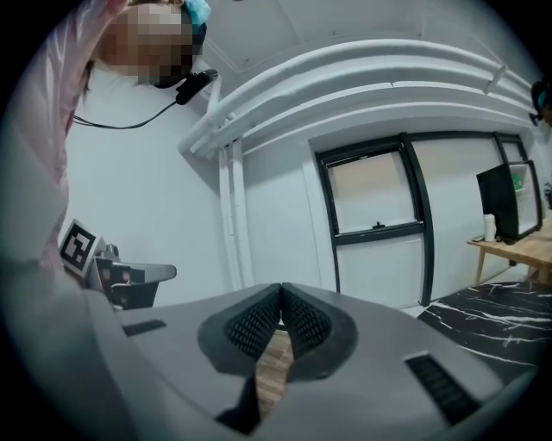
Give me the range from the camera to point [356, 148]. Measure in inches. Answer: 42in.
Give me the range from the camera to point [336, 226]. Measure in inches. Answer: 47in.
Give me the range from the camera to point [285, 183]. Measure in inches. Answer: 44in.
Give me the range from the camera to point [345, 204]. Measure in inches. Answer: 47in.
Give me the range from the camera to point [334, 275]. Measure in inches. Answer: 37in.
